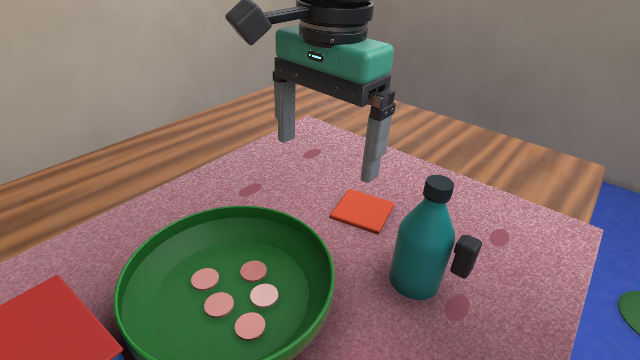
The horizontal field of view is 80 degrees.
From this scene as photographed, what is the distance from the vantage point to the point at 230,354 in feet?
1.412

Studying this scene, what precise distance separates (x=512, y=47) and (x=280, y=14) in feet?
7.651

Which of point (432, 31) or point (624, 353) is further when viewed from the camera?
point (432, 31)

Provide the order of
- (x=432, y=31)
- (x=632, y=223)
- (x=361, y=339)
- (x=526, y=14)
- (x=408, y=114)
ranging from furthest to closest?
1. (x=432, y=31)
2. (x=526, y=14)
3. (x=632, y=223)
4. (x=408, y=114)
5. (x=361, y=339)

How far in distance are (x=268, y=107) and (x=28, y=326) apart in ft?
2.366

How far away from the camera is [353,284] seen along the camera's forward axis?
0.521m

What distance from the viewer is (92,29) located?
5.782 feet

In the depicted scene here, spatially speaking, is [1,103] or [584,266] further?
[1,103]

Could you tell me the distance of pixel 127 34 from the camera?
6.210 ft

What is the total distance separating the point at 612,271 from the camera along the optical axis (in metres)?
1.634

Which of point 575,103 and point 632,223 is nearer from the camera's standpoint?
point 632,223

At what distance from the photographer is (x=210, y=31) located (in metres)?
2.257

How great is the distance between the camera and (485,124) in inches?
99.09

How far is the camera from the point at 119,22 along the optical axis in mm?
1842

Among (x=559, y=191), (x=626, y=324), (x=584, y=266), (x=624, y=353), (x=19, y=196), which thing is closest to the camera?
(x=584, y=266)

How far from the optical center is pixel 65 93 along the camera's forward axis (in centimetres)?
177.6

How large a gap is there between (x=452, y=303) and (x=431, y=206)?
5.89 inches

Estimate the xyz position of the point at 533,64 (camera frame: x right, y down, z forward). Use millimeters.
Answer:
(1229, -665, 2197)

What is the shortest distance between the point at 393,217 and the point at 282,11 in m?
0.418

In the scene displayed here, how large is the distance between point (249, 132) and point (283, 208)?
0.297 meters

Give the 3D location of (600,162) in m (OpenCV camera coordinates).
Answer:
(1.613, -0.101, 2.194)

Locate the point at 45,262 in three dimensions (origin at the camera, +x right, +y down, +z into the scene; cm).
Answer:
(-38.1, 11.5, 53.0)

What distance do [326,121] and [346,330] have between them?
0.584 metres
